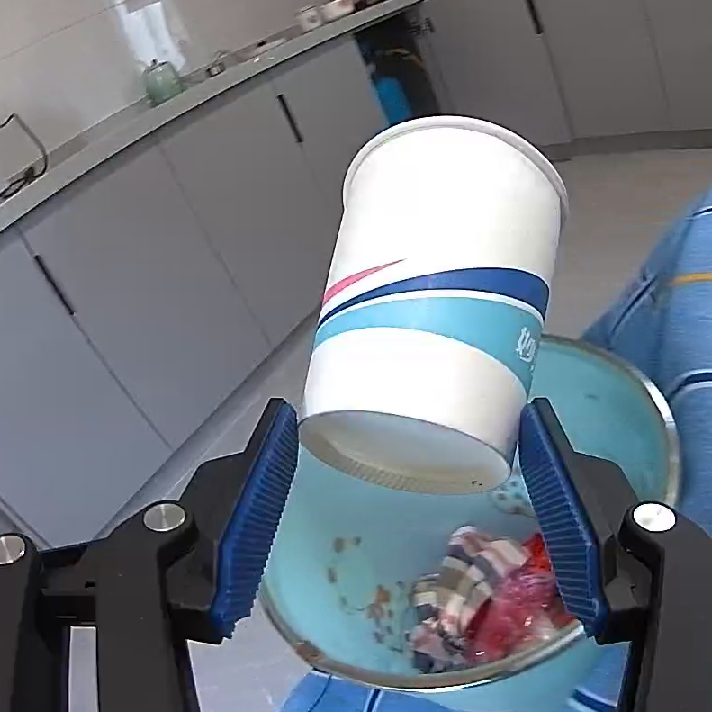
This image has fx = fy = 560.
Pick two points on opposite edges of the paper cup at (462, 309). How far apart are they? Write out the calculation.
True size: about 5.3 cm
Endpoints: (329, 282), (541, 325)
Apparent size = sqrt((541 - 329)^2 + (325 - 282)^2) = 216 px
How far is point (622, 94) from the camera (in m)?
1.775
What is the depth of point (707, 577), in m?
0.058
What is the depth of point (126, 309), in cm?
113.3
